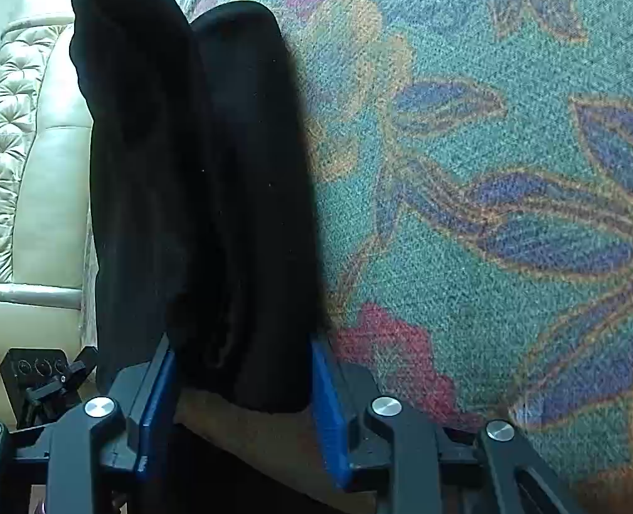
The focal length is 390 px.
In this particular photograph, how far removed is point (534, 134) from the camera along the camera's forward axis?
0.074 metres

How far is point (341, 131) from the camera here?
0.132m

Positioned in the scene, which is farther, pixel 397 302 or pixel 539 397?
pixel 397 302

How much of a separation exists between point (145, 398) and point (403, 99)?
0.109 meters

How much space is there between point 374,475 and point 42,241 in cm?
135.5

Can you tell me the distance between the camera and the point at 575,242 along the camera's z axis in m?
0.068

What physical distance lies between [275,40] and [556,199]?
137 millimetres

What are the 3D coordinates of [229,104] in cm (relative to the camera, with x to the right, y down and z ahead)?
(-3.4, -6.3, 14.7)

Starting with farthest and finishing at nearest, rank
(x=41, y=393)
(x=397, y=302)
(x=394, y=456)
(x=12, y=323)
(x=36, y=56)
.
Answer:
(x=36, y=56) > (x=12, y=323) > (x=41, y=393) > (x=397, y=302) > (x=394, y=456)

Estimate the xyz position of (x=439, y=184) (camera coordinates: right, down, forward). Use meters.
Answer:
(0.033, -0.019, 0.099)

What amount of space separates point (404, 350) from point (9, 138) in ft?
5.224

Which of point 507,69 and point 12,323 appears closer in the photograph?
point 507,69

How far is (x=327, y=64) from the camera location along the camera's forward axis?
13.8 cm

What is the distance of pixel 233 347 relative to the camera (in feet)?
0.434

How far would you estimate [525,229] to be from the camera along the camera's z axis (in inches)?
3.07

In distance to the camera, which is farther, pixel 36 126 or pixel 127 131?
pixel 36 126

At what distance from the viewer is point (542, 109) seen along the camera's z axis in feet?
0.236

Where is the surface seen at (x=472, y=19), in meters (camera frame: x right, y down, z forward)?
(0.045, -0.062, 0.084)

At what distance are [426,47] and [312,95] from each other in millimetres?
60

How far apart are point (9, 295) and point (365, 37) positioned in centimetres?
133.1

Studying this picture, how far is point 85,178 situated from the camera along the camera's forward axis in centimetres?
114.9

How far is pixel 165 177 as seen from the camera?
13.1 centimetres

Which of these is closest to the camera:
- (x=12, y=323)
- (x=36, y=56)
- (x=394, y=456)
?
(x=394, y=456)
